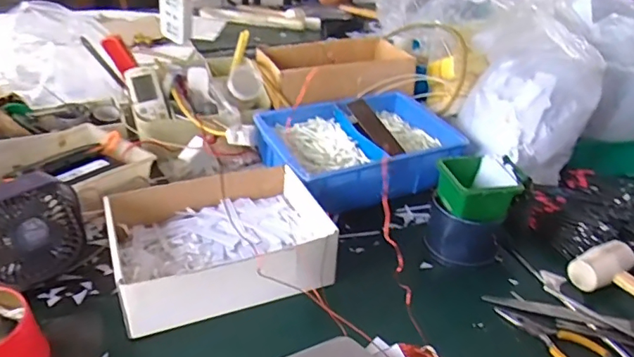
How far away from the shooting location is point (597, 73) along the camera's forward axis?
732 mm

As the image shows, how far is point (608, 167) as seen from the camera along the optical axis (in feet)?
2.95

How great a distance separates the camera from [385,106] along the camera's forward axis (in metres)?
0.93

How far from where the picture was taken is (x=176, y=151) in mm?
803

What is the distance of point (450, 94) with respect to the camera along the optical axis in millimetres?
966

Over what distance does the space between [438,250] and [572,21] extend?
1.681 ft

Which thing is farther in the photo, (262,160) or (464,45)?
(464,45)

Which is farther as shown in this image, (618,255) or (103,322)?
(618,255)

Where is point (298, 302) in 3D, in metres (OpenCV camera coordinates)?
(-0.021, 0.141, 0.560)

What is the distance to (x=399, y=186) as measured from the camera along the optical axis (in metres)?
0.78

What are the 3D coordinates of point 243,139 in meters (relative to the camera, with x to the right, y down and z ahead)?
(-0.116, -0.060, 0.786)

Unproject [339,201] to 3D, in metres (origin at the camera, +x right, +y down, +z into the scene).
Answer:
(0.033, 0.034, 0.719)

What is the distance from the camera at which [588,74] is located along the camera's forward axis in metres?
0.72

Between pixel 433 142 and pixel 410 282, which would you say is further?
pixel 433 142

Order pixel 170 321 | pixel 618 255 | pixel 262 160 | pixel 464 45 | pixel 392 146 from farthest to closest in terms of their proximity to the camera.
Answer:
pixel 464 45 > pixel 262 160 > pixel 392 146 > pixel 618 255 > pixel 170 321

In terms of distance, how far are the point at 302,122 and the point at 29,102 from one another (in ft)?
1.77

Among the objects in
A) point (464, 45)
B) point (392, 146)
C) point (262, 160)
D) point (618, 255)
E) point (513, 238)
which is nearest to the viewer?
point (618, 255)

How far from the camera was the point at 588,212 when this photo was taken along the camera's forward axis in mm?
701

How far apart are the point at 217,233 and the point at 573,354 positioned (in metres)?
0.43

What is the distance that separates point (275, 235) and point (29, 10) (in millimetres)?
695

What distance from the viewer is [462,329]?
0.56m

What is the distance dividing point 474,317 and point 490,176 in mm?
190

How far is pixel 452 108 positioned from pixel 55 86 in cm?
76.9
